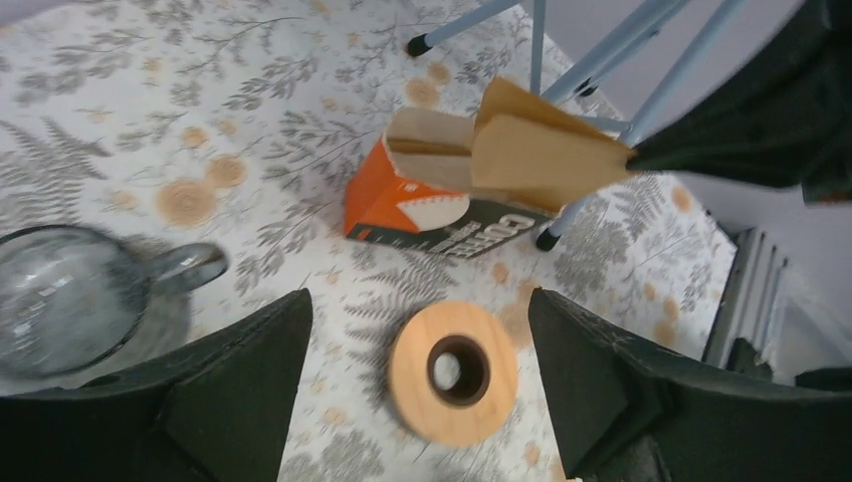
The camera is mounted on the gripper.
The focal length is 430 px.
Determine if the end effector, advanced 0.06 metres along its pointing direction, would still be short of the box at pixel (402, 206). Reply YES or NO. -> YES.
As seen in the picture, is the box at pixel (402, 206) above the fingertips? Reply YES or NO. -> YES.
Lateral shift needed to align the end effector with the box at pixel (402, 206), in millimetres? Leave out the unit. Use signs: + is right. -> -17
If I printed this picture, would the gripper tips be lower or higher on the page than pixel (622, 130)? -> Lower.
